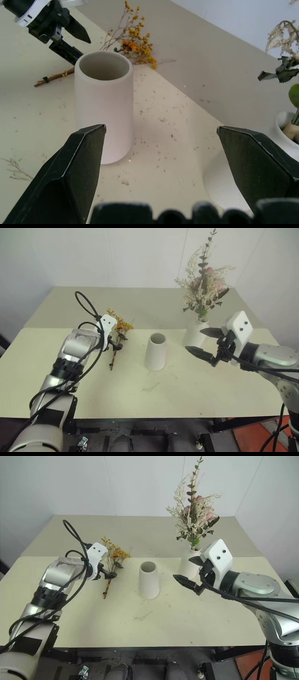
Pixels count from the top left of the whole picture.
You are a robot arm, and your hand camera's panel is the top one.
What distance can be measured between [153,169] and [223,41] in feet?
1.703

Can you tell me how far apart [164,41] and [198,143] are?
33.6 centimetres

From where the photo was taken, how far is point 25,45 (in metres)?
0.398

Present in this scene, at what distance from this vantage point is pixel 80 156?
69 millimetres

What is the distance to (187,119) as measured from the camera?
0.346 m

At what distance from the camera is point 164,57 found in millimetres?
475

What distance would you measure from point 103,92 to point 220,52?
0.491 metres

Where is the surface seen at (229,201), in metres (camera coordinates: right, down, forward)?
(0.105, 0.117, 0.236)

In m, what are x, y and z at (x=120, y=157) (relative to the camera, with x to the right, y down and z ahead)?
(-0.037, 0.064, 0.258)

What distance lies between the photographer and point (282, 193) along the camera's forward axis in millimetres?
60

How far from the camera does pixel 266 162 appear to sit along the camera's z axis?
0.067 metres

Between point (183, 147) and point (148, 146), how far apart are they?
2.33 inches

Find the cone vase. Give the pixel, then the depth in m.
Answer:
[104,105], 0.178 m

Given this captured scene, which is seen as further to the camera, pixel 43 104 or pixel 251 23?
pixel 251 23

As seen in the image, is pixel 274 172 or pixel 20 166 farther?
pixel 20 166

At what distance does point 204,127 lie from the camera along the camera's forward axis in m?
0.342

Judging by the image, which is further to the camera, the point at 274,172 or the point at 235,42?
the point at 235,42

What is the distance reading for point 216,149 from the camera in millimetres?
315
